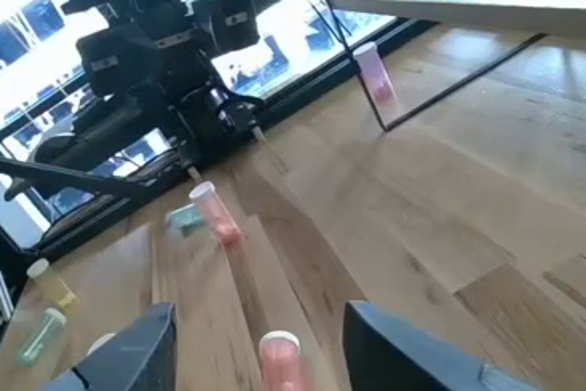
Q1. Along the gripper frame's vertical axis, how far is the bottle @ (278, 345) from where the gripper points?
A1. Down 132 mm.

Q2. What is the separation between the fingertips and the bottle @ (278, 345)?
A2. 236 mm.

